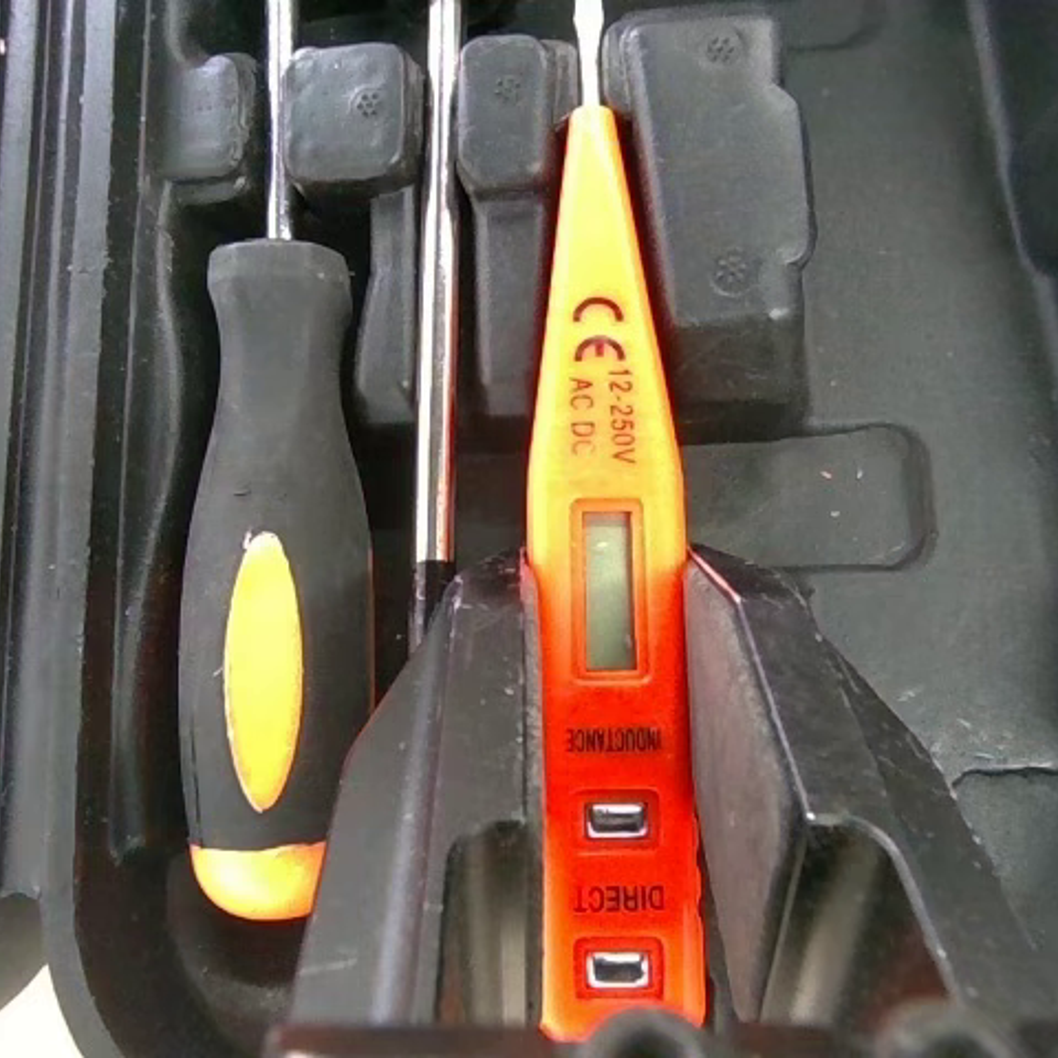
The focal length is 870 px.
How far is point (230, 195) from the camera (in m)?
0.109
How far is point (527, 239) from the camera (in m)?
0.104
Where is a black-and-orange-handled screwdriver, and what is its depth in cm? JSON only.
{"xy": [267, 660], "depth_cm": 9.6}
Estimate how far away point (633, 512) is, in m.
0.092
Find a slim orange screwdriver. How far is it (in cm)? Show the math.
Location: (607, 444)
Edge pixels: (530, 575), (684, 568)
Span in the image = √((684 − 530)² + (575 − 568)²) = 154 px
Actual span ≈ 1.6 cm
Distance = focal length × actual span ÷ span in the image = 870 × 1.6 ÷ 154 = 9.0 cm
